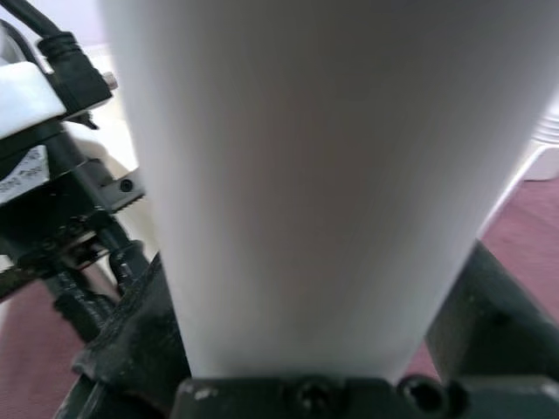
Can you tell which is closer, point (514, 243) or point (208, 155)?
point (208, 155)

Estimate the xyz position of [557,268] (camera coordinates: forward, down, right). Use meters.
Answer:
(0.268, 0.048, 0.212)

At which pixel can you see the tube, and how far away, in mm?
(324,175), 49 mm

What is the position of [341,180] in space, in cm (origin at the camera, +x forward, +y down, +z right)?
(4.9, -0.3, 0.8)

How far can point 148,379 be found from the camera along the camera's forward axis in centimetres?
6.3

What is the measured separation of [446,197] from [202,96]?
0.038 meters

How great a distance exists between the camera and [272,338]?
0.066 meters

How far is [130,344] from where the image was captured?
0.210 ft

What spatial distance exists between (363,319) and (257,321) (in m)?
0.019

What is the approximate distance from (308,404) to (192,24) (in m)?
0.054

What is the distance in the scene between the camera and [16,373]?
0.164 metres

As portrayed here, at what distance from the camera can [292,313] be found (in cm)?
6.3

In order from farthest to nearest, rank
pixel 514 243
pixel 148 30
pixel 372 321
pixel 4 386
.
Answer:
pixel 514 243, pixel 4 386, pixel 372 321, pixel 148 30

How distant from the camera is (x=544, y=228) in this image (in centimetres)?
30.8

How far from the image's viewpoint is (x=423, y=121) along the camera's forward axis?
45 millimetres

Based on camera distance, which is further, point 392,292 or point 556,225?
point 556,225

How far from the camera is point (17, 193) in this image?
11.4 centimetres
